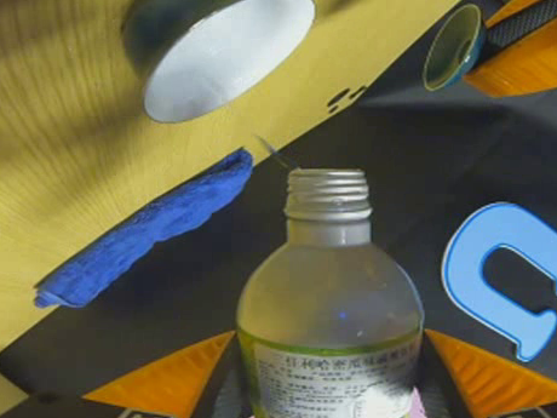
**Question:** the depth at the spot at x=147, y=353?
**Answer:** 434mm

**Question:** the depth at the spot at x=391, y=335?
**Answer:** 102mm

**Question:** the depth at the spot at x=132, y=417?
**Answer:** 77mm

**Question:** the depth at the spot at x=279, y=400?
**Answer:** 109mm

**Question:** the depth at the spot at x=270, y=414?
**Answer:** 113mm

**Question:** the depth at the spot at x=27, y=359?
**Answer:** 405mm

